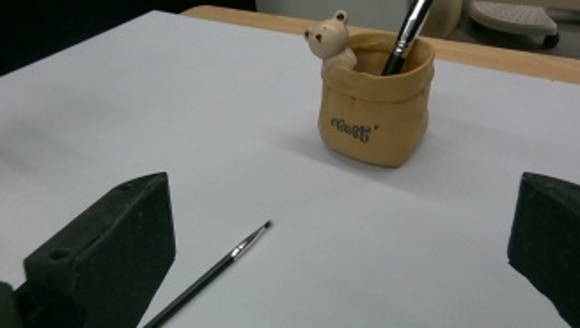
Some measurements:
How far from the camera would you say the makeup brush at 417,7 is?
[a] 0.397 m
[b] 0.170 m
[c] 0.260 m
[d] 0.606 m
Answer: c
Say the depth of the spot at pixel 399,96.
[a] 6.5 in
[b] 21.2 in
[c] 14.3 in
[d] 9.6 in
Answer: d
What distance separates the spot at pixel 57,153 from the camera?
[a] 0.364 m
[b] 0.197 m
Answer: a
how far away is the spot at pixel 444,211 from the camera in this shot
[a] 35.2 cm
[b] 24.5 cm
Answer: b
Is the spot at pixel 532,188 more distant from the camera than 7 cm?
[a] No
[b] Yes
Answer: b
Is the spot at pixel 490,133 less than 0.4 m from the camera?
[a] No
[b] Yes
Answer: b
